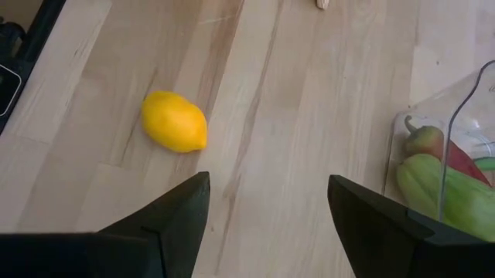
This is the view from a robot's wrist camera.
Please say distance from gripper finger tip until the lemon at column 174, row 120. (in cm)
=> Estimated at 13.8 cm.
